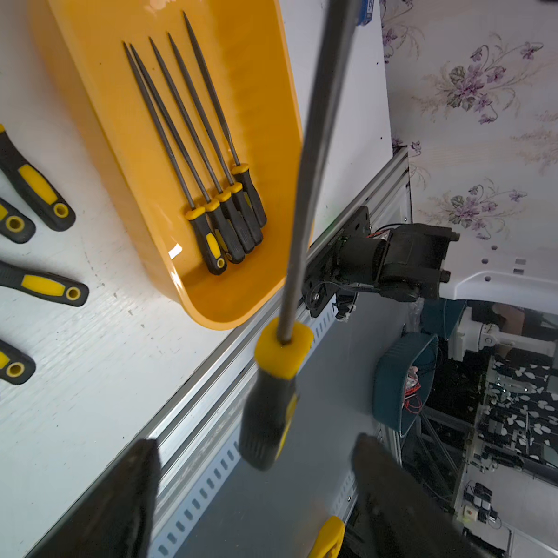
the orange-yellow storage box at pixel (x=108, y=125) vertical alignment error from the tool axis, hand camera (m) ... up: 0.080
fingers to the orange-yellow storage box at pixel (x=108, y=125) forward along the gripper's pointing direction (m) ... 0.110
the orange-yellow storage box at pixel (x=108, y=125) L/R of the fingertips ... left
